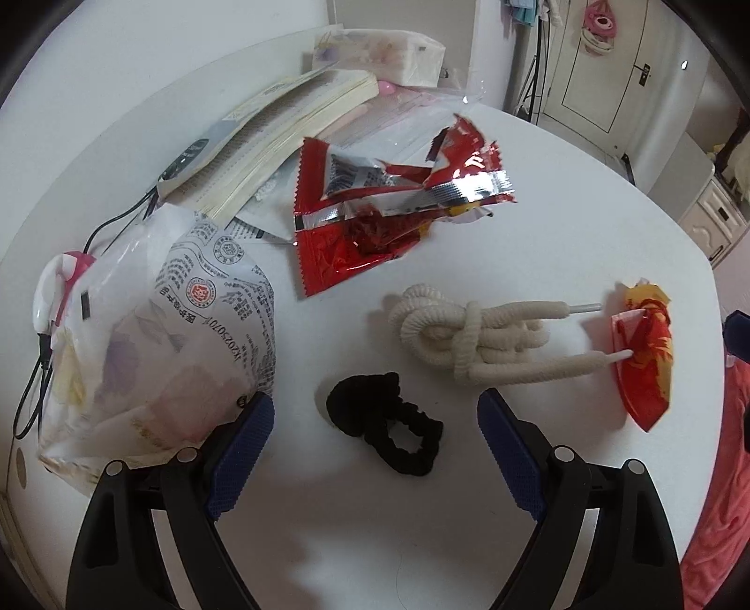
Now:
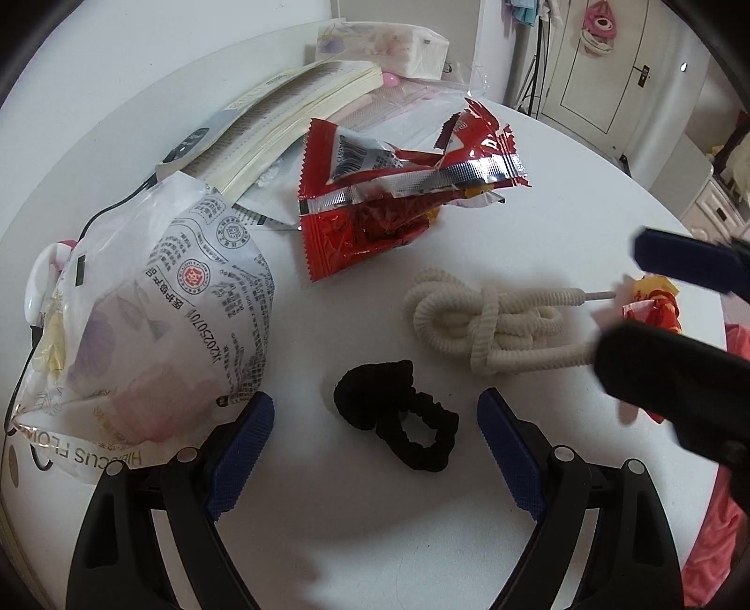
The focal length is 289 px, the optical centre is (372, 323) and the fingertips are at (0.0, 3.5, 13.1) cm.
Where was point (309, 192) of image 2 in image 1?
[303, 208]
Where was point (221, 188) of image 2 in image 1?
[218, 205]
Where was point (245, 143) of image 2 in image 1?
[243, 158]
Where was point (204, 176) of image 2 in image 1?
[204, 190]
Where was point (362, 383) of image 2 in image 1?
[352, 393]
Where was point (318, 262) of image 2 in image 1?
[312, 277]
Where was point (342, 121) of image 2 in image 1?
[338, 132]
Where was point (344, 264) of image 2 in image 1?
[337, 279]
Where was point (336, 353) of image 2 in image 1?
[331, 361]
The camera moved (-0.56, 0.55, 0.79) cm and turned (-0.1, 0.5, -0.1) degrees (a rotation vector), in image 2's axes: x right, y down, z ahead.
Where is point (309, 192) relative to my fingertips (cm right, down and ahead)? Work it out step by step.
In image 1: (303, 208)
Lens distortion: too large to triangulate
Depth: about 14.3 cm
Right of the camera: about -3.5 cm
Down from the camera: about -7.1 cm
Offset = (right, down, depth) - fingertips = (-3.5, -7.1, 14.3) - (0.0, 3.5, 13.1) = (-3.5, -10.6, 1.2) cm
Is that point where the fingertips would close? no
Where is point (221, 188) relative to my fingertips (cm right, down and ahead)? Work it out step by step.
In image 1: (218, 205)
Lens distortion: too large to triangulate
Depth: about 15.2 cm
Right of the camera: about -9.7 cm
Down from the camera: about -8.6 cm
Offset = (right, down, depth) - fingertips = (-9.7, -8.6, 15.2) - (0.0, 3.5, 13.1) = (-9.7, -12.1, 2.1) cm
Is that point where the fingertips would close? no
